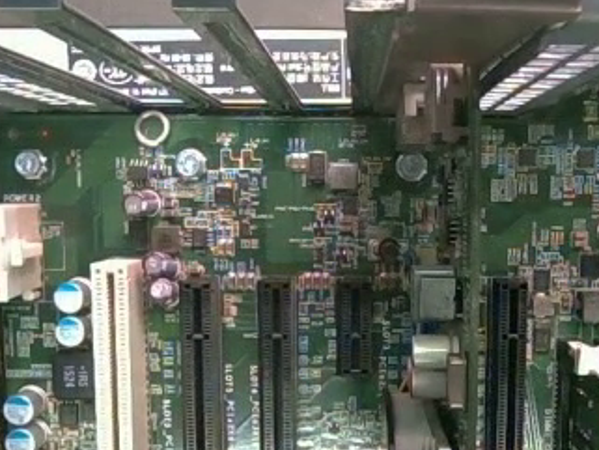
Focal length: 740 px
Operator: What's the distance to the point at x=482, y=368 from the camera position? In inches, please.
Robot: 7.5 in
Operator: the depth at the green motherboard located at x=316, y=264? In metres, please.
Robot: 0.198 m
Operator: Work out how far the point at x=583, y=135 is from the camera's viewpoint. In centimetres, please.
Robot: 19.1 cm
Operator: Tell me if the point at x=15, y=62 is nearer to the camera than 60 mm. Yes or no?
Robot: no
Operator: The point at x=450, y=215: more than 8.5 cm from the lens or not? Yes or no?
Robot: yes
